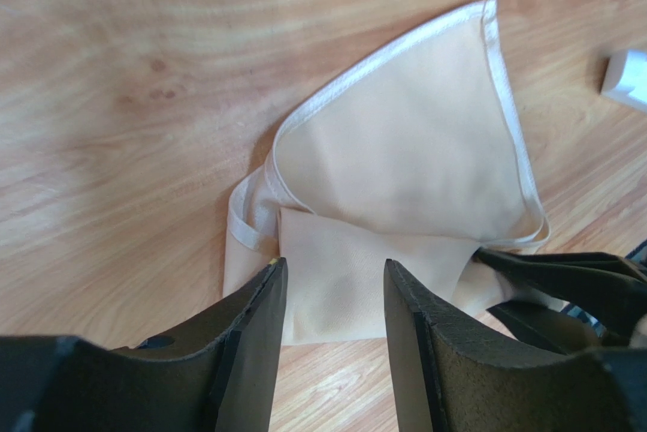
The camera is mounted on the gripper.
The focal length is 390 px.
**how far is the cloth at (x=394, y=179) off the gripper centerline, left or right (inches)? Answer in a sentence.**
To be in line with the cloth, the fingertips should slide 1.3 in right.

**Depth to the cloth, please. Give it in inches. Answer in a sentence.**
From the look of it, the cloth is 8.8 in from the camera.

